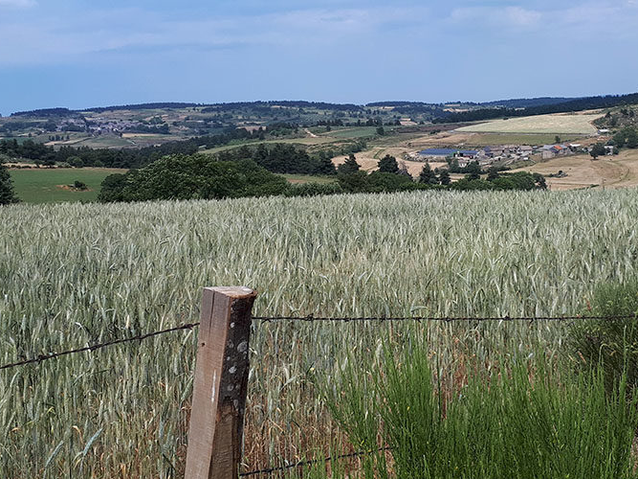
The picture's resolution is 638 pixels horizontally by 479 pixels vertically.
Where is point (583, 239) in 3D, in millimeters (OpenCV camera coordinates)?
(2727, 5, 7485)

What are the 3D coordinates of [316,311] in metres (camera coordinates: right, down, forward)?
(-0.01, 0.47, 4.88)

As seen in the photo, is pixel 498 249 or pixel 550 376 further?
pixel 498 249

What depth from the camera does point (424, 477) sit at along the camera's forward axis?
2120 millimetres

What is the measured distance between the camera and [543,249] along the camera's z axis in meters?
7.02

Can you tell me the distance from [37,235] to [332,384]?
6.96 m

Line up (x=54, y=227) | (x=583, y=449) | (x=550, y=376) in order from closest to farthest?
(x=583, y=449) → (x=550, y=376) → (x=54, y=227)

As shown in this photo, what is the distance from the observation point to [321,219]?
11.2m

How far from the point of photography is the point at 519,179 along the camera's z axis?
60.6m

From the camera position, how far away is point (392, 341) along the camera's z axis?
13.1 ft

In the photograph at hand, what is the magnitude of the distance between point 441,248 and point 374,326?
3.20 meters

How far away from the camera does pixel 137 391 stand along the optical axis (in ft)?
11.5

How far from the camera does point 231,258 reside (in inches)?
261

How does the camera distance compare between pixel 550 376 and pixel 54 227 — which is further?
pixel 54 227

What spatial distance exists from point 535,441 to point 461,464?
0.22 m

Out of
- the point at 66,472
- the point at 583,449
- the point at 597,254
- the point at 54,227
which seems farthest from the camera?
the point at 54,227

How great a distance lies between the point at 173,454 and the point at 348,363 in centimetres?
84

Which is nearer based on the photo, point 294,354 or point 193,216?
point 294,354

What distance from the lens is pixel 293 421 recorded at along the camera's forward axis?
135 inches

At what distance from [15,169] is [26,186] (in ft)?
41.8

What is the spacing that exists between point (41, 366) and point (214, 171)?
138ft

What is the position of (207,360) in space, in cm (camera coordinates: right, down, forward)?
(-34, 37, 235)

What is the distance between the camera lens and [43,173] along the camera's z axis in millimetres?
70551
